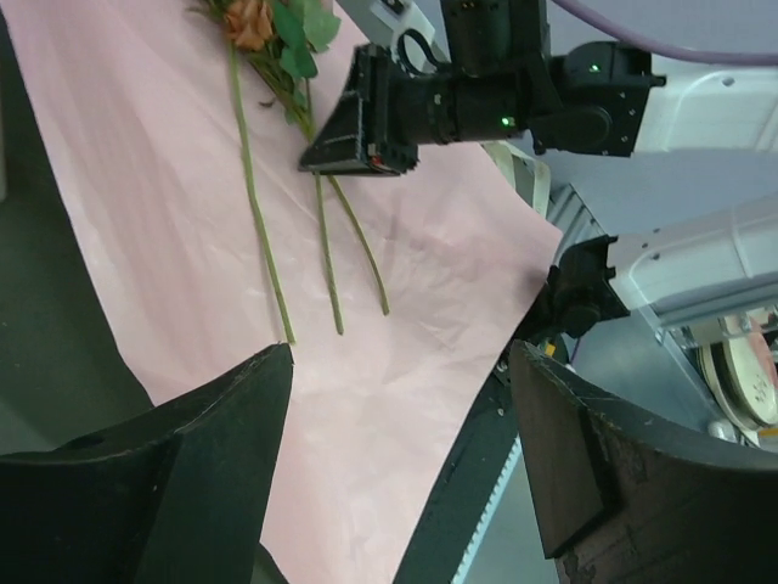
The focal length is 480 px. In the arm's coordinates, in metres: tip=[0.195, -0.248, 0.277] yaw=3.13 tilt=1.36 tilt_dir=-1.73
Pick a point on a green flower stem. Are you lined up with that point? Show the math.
Green flower stem: pixel (234, 54)
Where the gripper would land if it went straight down: (198, 444)
Gap right in the picture ≈ -0.038 m, after correcting for the viewing angle (in raw pixels, the point is right of the landing spot)
Gap up in the picture ≈ 0.363 m
Picture right, in the arm's axes = (cos(yaw), sin(yaw)) = (cos(3.13), sin(3.13)) = (-1.000, 0.012)
Picture up, in the arm's axes = (-sin(yaw), cos(yaw)) = (-0.012, -1.000)
Move = gap right * picture right + gap up * picture up = -0.038 * (-1.000, 0.012) + 0.363 * (-0.012, -1.000) = (0.034, -0.363) m
Target = tip + move = (0.195, -0.248) + (0.034, -0.363) = (0.229, -0.611) m
Distance to move = sqrt(0.034^2 + (-0.363)^2) = 0.365 m
Lined up (within 0.02 m)? 0.365 >= 0.02, so no
